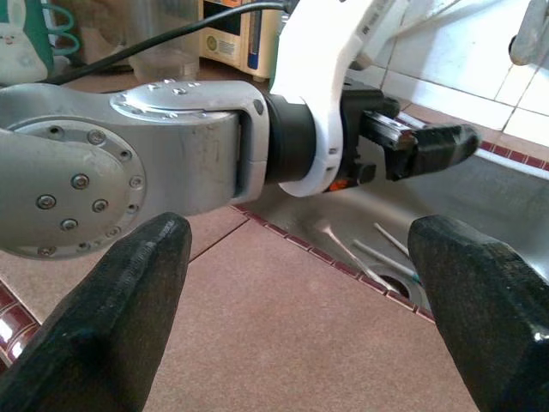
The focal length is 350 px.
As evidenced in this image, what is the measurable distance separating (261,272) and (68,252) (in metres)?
0.12

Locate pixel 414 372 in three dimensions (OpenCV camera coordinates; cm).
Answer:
(7.2, 8.8, 17.8)

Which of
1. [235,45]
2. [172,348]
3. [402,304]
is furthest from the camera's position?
[235,45]

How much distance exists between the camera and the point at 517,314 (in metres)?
0.06

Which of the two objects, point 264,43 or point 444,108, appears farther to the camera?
point 444,108

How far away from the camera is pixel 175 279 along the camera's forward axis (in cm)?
8.3

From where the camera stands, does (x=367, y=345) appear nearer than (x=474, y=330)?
No

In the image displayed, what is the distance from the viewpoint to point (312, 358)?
177 millimetres

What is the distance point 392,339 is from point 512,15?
46.8cm

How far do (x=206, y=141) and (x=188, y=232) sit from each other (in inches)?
1.71

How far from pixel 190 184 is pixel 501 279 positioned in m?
0.10

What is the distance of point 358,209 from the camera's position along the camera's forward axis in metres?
0.56

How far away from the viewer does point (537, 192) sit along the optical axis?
422mm

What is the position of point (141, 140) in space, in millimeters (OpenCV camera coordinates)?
(-45, -22, 115)

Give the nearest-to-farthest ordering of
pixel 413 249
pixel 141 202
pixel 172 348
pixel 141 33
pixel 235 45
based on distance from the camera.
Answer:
pixel 413 249, pixel 141 202, pixel 172 348, pixel 141 33, pixel 235 45

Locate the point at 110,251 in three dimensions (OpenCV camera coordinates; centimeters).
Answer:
(-3.5, 1.0, 7.2)

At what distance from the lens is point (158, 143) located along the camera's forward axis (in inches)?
4.65

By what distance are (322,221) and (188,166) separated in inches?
16.64

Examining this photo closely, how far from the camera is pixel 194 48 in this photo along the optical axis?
45.2cm

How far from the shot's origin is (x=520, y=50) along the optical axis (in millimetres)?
396

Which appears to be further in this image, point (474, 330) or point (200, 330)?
point (200, 330)

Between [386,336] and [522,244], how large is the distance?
1.229 ft

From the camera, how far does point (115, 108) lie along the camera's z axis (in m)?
0.12
